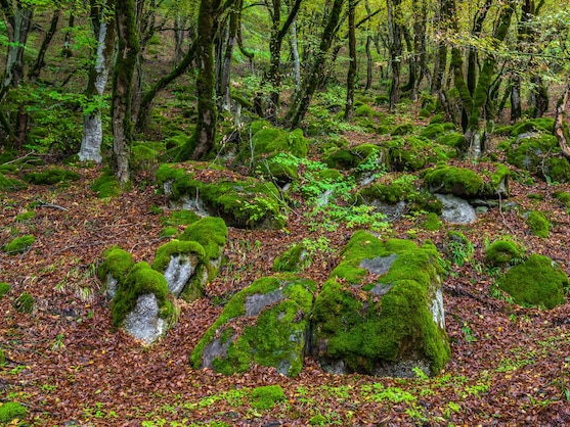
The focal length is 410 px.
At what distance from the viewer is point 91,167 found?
12736 millimetres

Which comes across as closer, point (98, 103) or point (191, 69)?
point (98, 103)

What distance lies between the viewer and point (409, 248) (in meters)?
6.87

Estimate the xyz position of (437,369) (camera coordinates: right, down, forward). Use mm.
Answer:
(1983, 2030, 5407)

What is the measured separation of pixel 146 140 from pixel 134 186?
5.36 metres

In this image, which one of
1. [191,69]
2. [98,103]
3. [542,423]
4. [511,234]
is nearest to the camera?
[542,423]

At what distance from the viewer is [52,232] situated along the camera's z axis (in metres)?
8.59

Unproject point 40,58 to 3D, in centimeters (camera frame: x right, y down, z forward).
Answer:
(-1167, -740, 1971)

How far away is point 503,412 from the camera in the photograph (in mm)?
4276

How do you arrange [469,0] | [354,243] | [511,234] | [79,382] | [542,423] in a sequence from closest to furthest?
1. [542,423]
2. [79,382]
3. [354,243]
4. [511,234]
5. [469,0]

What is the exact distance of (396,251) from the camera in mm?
6816

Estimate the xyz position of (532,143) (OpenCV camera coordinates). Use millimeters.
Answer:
(7278, -2062, 12233)

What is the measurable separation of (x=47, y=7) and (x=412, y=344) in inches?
592

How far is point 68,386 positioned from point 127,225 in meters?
4.33

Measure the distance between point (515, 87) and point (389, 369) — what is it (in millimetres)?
16674

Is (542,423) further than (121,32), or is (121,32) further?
(121,32)

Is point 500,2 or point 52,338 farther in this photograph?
point 500,2

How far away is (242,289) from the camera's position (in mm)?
7300

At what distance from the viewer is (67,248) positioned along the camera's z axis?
793 centimetres

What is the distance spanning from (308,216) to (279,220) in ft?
2.38

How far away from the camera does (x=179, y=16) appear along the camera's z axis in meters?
24.1

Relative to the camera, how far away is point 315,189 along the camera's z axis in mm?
9426

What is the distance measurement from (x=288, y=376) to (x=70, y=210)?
6.75 meters
